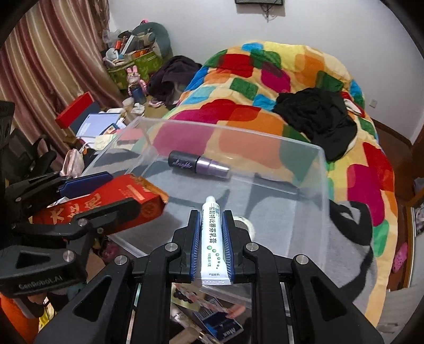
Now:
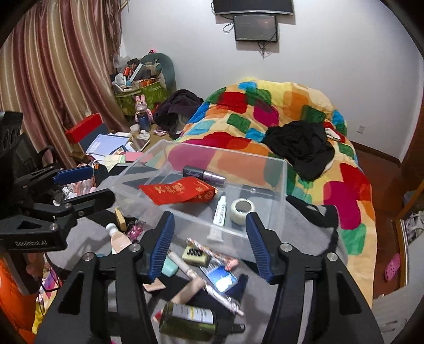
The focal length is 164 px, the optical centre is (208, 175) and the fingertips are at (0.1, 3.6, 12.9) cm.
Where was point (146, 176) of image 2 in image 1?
[124, 167]
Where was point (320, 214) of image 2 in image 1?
[355, 224]
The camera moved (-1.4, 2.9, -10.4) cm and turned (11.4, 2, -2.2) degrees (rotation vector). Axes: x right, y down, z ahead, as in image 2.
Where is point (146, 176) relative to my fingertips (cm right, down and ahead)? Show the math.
Same point in image 1: (124, 167)
Lens distortion: too large to triangulate
Estimated depth ~ 31.2 cm
Right of the camera ~ -12.4 cm
Down from the camera ~ 0.2 cm
From the fingertips = (right, down, depth) - fingertips = (-12.4, 0.2, 31.2) - (0.1, 3.6, 12.9) = (-12.5, -3.4, 18.3) cm
Would closing now pinch that exact spot? no
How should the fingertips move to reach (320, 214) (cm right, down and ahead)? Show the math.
Same point in image 1: (355, 224)
Lens distortion: too large to triangulate
Estimated depth ~ 23.2 cm
Right of the camera ~ 19.7 cm
Down from the camera ~ 6.9 cm
From the fingertips = (right, down, depth) - fingertips = (19.7, 6.9, 23.2) - (0.1, 3.6, 12.9) = (19.6, 3.3, 10.3) cm
Would closing now pinch that exact spot? no
